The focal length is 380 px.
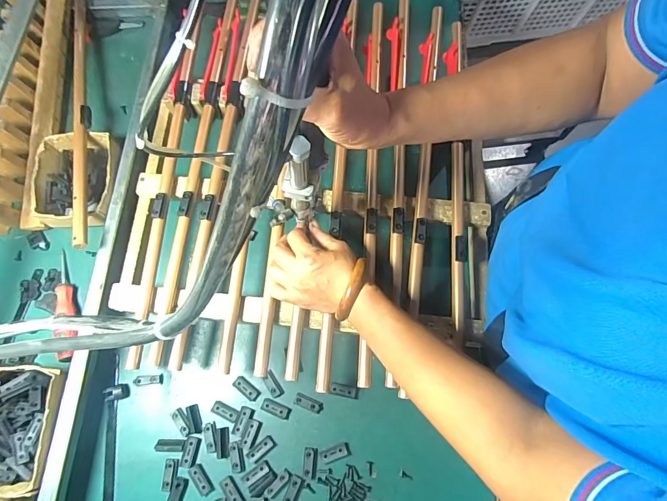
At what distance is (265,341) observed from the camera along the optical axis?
47.5 cm

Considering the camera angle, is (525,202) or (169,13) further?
(169,13)

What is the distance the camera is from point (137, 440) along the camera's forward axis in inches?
19.48

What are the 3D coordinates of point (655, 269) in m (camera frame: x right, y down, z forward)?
(0.170, 0.010, 0.202)

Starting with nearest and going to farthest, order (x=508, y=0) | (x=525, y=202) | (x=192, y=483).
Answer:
(x=525, y=202), (x=192, y=483), (x=508, y=0)

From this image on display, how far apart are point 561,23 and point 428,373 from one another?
1.115m

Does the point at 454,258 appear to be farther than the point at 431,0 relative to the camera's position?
No

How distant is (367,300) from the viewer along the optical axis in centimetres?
42.2

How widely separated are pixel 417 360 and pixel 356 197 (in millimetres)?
255

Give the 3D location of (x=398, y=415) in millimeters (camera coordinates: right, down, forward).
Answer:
(86, 216, 503)

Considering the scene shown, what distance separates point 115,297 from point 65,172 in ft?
0.749

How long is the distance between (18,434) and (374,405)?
1.410ft

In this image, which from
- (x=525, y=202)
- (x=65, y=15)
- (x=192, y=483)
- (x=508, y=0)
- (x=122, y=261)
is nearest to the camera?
(x=525, y=202)

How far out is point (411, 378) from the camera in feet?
1.197

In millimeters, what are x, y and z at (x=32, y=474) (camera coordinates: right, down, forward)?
(-344, 256, 437)

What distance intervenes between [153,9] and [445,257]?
25.81 inches

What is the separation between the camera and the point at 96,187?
57.1cm

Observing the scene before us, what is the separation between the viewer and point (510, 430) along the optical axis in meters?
0.296

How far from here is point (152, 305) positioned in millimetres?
501

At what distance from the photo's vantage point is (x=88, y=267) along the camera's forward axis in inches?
22.33

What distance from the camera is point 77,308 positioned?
0.534m

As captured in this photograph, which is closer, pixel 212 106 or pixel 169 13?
pixel 212 106

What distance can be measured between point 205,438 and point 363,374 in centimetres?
22.4
